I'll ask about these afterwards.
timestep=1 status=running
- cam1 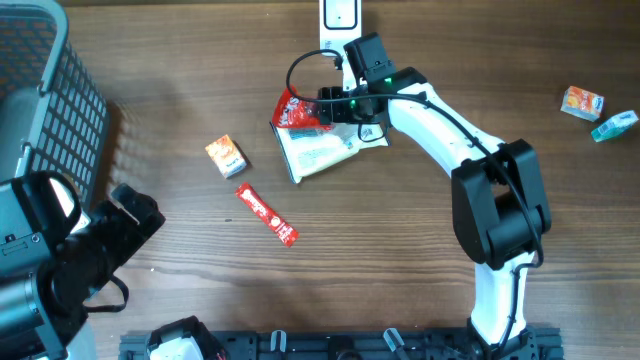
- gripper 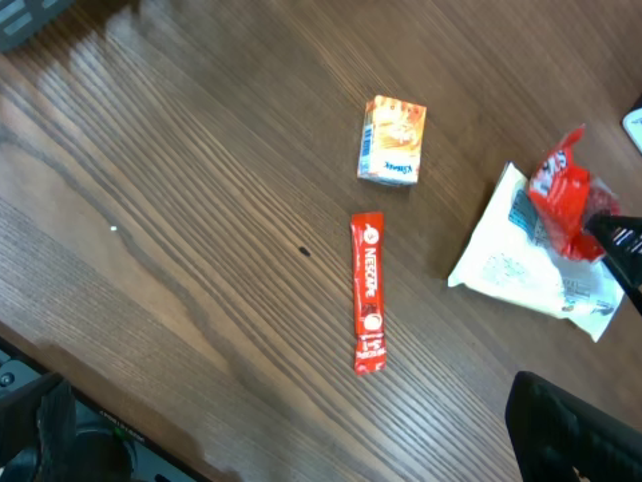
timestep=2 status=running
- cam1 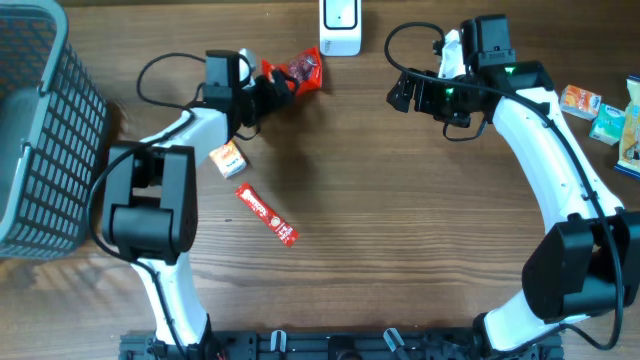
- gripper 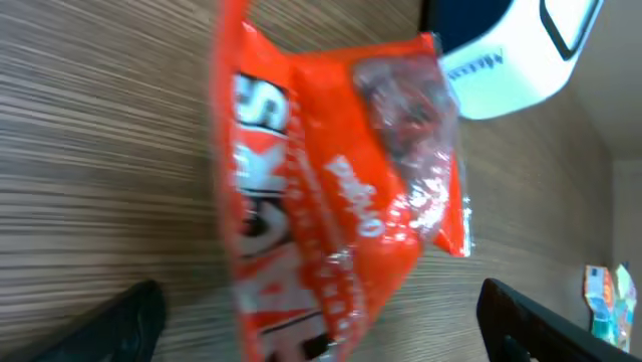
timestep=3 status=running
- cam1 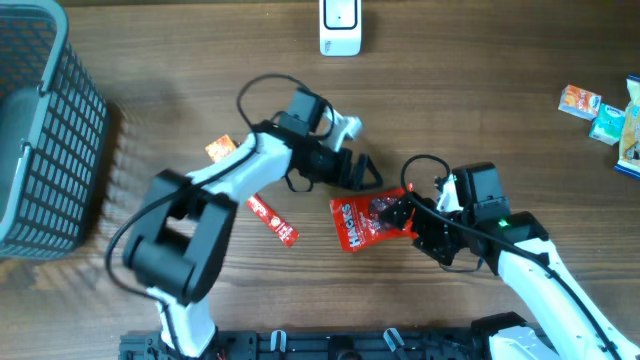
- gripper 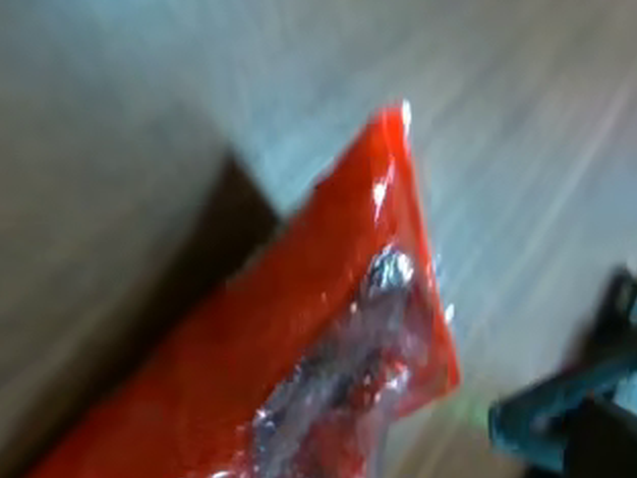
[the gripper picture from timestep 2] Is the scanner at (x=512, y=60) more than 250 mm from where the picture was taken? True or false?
false
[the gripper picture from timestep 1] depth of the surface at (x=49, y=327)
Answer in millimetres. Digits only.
332
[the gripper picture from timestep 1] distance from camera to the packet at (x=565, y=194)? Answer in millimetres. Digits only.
418
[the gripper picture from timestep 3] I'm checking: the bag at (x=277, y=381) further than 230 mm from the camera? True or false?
false
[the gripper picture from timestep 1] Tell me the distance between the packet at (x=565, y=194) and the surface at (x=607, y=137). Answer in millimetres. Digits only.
182
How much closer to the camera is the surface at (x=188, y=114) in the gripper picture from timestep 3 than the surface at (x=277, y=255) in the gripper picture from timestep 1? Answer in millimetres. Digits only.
240
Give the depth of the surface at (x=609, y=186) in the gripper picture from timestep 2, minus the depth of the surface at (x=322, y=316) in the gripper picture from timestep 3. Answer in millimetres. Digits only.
517
